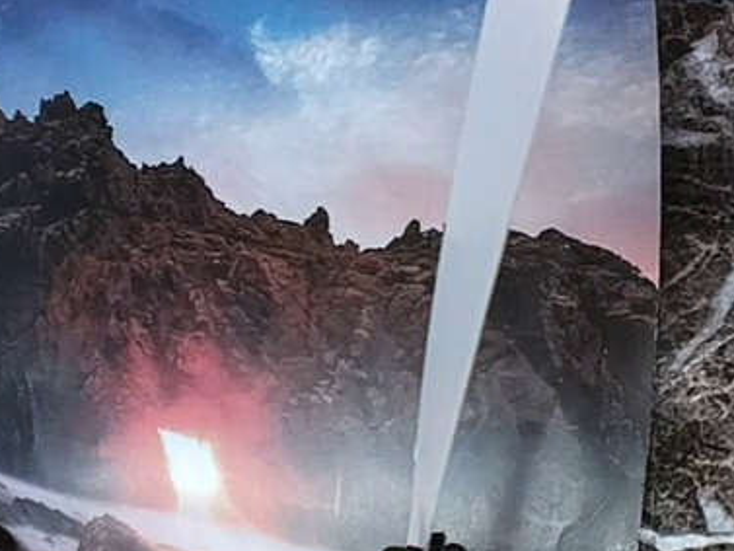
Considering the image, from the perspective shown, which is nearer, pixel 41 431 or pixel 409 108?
pixel 409 108

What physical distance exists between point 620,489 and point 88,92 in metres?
0.213

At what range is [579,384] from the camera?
17.4 cm

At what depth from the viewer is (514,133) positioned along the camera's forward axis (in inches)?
6.68

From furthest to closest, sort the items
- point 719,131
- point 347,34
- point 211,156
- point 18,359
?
1. point 18,359
2. point 211,156
3. point 347,34
4. point 719,131

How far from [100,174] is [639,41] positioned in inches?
6.91

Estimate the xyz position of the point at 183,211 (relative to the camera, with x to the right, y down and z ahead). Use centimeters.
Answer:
(-5.8, -2.0, 20.7)

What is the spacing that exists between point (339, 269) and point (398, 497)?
7.2cm

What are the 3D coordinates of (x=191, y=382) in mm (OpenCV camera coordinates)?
(-59, 36, 217)

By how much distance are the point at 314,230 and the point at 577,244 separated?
7.4cm

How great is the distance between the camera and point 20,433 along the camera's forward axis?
25.2 centimetres

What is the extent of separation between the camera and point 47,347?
0.779 ft

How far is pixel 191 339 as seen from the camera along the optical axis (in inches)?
8.41

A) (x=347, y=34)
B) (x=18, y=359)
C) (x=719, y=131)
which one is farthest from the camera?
(x=18, y=359)

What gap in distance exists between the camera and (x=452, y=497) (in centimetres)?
19.2

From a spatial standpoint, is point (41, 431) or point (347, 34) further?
point (41, 431)

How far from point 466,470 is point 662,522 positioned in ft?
0.205

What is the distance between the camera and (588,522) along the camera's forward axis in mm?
180

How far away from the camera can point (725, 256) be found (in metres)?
0.161

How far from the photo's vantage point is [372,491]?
20.1cm

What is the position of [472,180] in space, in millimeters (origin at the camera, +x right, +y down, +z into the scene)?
(28, -25, 175)

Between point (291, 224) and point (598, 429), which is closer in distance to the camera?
point (598, 429)

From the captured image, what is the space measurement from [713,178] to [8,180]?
242mm
